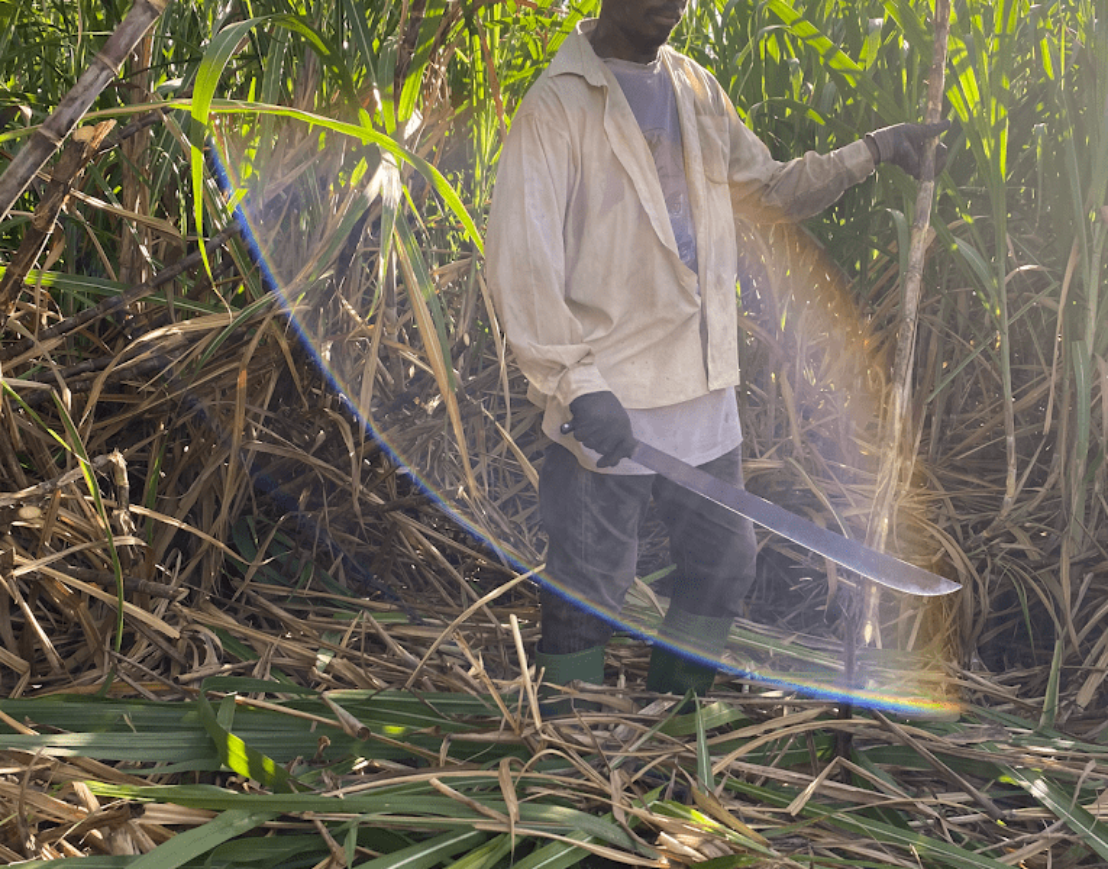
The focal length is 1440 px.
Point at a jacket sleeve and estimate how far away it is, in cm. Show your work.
Pixel: (538, 259)
Opposite edges: (523, 109), (561, 401)
Size in pixels = sqrt((561 - 523)^2 + (401 - 109)^2) = 294 px
True size ≈ 56.0 cm
Depth = focal length * true size / size in pixels = 1440 * 56.0 / 294 = 274.3 cm
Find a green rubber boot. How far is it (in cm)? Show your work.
Pixel: (680, 665)
Opposite edges: (661, 693), (711, 616)
Size in pixels = sqrt((711 - 661)^2 + (693 - 616)^2) = 92 px
True size ≈ 19.1 cm
Depth = focal length * true size / size in pixels = 1440 * 19.1 / 92 = 299.0 cm
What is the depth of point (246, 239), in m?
3.030
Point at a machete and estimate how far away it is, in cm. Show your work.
Pixel: (794, 525)
Opposite edges: (568, 423), (950, 591)
Size in pixels = sqrt((950 - 568)^2 + (591 - 423)^2) = 417 px
True size ≈ 76.5 cm
Depth = focal length * true size / size in pixels = 1440 * 76.5 / 417 = 264.2 cm
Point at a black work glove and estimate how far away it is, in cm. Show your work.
Pixel: (907, 145)
Opposite edges: (866, 144), (945, 145)
Size in pixels = sqrt((945 - 866)^2 + (145 - 144)^2) = 79 px
True size ≈ 15.8 cm
Depth = focal length * true size / size in pixels = 1440 * 15.8 / 79 = 288.0 cm
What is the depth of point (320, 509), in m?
3.406
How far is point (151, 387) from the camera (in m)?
2.996
